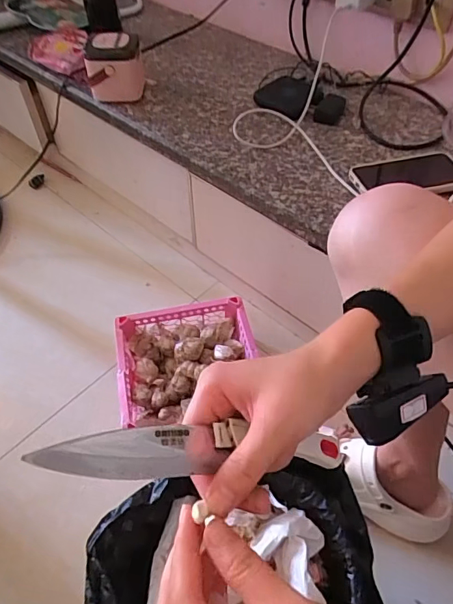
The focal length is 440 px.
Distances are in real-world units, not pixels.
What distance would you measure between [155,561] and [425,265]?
36.8 centimetres

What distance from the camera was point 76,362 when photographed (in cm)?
82.7

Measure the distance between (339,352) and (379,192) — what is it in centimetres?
18.7

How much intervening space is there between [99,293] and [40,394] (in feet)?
0.800

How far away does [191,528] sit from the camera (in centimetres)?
22.3

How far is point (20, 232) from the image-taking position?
105.7cm

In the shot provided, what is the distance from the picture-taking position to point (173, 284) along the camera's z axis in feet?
3.113

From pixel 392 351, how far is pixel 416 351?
16mm

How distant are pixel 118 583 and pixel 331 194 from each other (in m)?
0.538

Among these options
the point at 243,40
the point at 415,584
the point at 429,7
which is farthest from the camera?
the point at 243,40

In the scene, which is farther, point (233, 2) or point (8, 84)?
point (8, 84)

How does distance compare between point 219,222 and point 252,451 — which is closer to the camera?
point 252,451

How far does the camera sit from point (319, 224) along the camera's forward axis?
1.973 ft

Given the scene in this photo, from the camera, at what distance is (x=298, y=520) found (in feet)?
1.395

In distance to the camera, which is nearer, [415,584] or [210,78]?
[415,584]

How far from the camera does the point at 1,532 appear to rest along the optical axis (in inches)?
26.17

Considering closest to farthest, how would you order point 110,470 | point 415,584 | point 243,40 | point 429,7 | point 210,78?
point 110,470 → point 415,584 → point 429,7 → point 210,78 → point 243,40

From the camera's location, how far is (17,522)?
0.674m

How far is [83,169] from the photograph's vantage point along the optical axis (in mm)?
1100

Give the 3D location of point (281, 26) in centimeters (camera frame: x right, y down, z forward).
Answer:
(11.9, -59.8, 96.3)

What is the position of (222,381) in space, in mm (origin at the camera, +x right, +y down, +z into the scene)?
(-2, 47, 260)

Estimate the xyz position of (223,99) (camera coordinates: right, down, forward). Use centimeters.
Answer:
(-0.5, -37.3, 82.0)

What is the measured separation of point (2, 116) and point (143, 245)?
1.795ft
